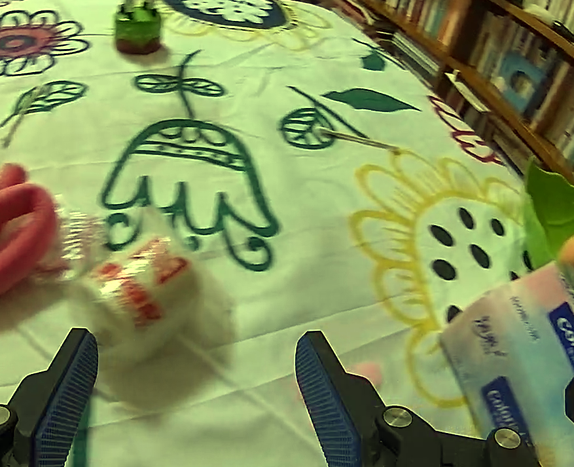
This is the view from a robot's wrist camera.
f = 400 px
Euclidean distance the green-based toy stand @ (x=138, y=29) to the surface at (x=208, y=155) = 15.2 centimetres
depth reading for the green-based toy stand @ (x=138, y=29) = 29.0 centimetres
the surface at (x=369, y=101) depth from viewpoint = 35.3 centimetres
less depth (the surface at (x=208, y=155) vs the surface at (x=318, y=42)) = The surface at (x=208, y=155)
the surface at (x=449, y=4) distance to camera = 112.0 centimetres
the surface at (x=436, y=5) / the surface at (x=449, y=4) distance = 7.0 centimetres
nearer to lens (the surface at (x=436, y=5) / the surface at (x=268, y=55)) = The surface at (x=268, y=55)
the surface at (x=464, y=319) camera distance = 18.1 centimetres
